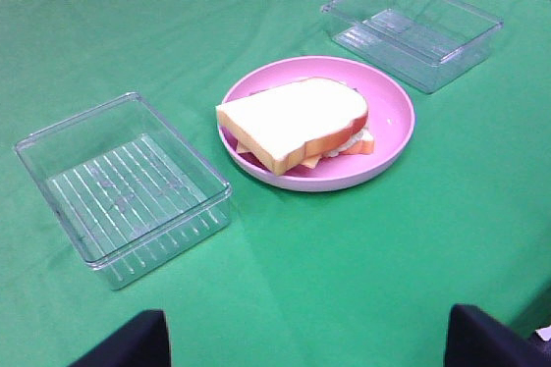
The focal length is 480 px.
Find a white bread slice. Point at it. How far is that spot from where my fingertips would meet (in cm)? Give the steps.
Where the fingertips would meet: at (305, 341), depth ≈ 12.1 cm
White bread slice: at (289, 123), depth ≈ 48.4 cm
Ahead = object depth − fingertip depth = 48.4 − 12.1 = 36.3 cm
Right of the fingertips ≈ -1.6 cm
Down from the fingertips ≈ -12.3 cm
Total distance = √(ahead² + right² + down²) = √(36.3² + (-1.6)² + (-12.3)²) = 38.4 cm
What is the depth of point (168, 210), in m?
0.475
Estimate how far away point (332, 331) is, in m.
0.390
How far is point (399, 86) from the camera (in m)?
0.545
